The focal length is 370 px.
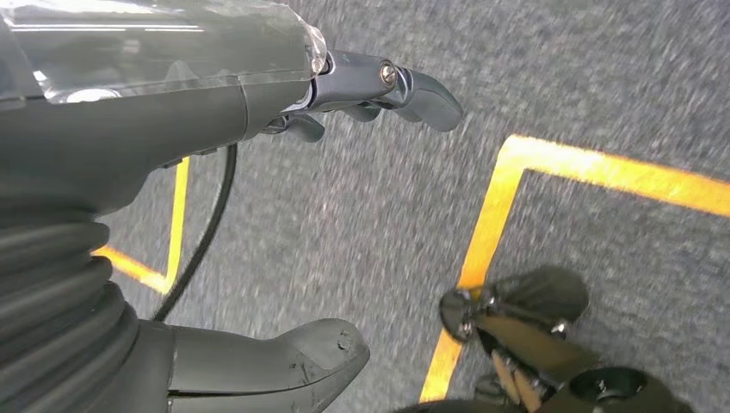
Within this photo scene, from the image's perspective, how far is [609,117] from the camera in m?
0.48

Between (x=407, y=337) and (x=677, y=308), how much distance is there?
1.250 ft

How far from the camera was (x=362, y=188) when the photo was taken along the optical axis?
64.1 centimetres

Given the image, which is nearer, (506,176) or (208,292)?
(506,176)

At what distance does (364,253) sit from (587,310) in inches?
13.68

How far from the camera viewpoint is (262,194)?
2.395ft

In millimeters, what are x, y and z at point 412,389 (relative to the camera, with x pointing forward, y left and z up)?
(645, -83, -313)

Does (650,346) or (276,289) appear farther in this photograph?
(276,289)

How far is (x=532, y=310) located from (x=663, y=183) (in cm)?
23.5

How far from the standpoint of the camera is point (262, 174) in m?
0.72

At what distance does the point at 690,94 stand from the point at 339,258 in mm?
547

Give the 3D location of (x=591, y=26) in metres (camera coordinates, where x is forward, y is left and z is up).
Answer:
(0.479, -0.295, 0.238)

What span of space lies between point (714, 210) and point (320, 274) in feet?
1.90

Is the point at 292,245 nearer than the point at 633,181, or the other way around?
the point at 633,181

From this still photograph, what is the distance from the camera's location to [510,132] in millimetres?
535

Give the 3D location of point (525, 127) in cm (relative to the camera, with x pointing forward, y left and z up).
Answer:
(52.7, -22.8, 11.6)

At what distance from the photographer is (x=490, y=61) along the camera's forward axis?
53.5cm

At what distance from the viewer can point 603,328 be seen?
51.6 cm

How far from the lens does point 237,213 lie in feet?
2.50

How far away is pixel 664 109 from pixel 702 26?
0.10 metres

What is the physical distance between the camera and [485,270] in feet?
1.88
